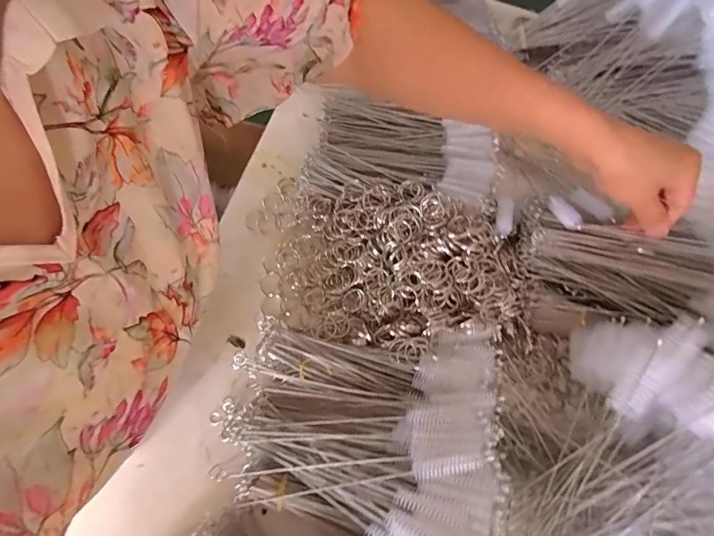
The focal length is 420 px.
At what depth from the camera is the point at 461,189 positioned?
447 millimetres

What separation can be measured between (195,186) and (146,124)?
0.045 metres

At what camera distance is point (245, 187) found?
0.469 metres

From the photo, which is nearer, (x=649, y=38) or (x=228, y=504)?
(x=228, y=504)

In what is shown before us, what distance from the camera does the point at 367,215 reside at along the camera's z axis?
44.4 cm

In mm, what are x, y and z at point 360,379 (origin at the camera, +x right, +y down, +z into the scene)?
(3, 98, 367)

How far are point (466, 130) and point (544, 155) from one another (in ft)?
0.330

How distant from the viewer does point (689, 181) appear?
13.30 inches

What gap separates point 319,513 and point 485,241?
28.0cm

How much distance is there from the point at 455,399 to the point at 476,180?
241 mm

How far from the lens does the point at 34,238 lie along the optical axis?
0.179 meters

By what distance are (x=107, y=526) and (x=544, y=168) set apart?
1.847 feet

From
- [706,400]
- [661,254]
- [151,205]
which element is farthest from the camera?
[661,254]

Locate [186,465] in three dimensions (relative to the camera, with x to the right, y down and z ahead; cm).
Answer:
(-14.5, 16.8, 35.6)

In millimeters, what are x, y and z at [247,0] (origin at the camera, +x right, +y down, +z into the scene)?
(-69, -168, 264)

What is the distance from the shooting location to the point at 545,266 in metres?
0.416

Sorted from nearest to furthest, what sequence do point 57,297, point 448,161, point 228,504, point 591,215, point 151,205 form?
point 57,297 → point 151,205 → point 228,504 → point 591,215 → point 448,161

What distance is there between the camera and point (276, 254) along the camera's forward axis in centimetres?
44.3

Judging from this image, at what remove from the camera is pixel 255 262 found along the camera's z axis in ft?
1.441

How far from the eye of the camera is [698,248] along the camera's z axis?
36.8cm

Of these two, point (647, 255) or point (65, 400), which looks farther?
point (647, 255)

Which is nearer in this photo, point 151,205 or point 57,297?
point 57,297
